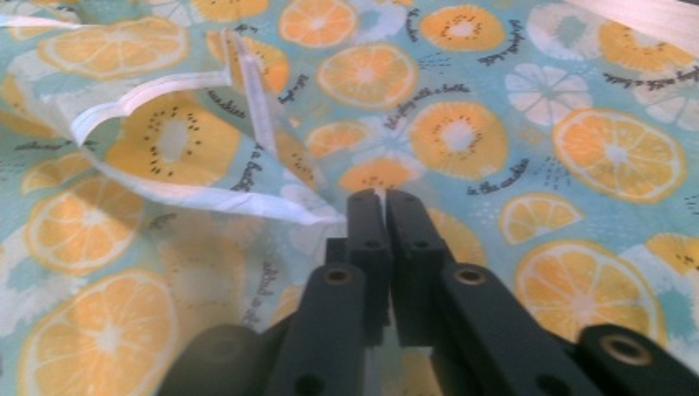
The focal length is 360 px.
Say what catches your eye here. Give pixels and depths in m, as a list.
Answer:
- orange-print bag [460, 131]: 0.168 m

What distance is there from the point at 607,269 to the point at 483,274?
0.309ft

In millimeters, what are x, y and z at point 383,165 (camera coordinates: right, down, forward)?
(16, -15, 160)

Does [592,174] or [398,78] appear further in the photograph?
[398,78]

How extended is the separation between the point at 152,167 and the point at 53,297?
63 mm

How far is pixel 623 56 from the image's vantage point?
180 mm

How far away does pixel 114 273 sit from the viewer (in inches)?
5.46

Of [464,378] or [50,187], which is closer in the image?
[464,378]

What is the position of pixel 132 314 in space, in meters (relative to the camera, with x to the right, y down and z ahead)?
(-0.079, 0.042, 0.130)

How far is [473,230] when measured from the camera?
0.143 meters

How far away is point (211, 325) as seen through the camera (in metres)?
0.115

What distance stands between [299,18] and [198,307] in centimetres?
17.4

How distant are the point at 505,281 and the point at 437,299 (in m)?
0.074

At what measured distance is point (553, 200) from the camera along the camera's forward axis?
14.7cm

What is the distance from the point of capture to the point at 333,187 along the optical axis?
0.511 feet

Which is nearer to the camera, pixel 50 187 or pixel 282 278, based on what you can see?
pixel 282 278

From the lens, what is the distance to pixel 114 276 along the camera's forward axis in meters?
0.138

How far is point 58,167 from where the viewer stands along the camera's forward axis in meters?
0.166
